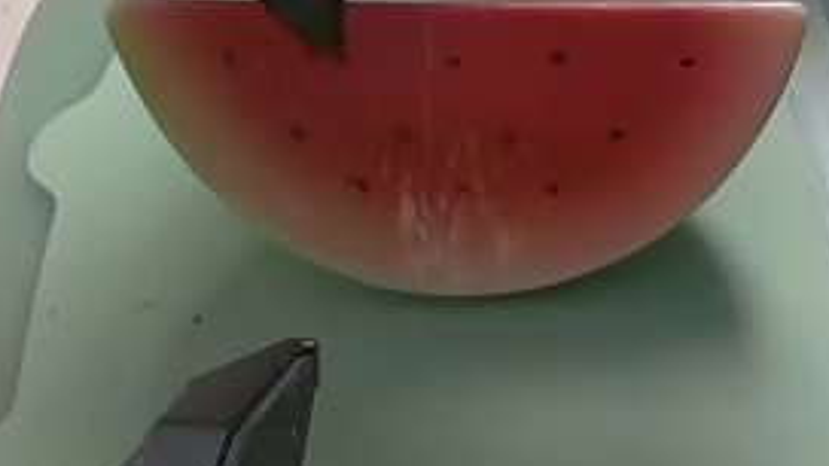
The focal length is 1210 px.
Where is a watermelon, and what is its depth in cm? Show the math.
Location: (486, 147)
Edges: (174, 144), (743, 150)
Size in the image = sqrt((743 - 174)^2 + (150 - 144)^2) = 569 px
True size ≈ 10.7 cm
Depth = focal length * true size / size in the image = 1210 * 10.7 / 569 = 22.8 cm
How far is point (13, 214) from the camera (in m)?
0.289
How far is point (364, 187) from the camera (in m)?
0.227
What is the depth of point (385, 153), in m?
0.223
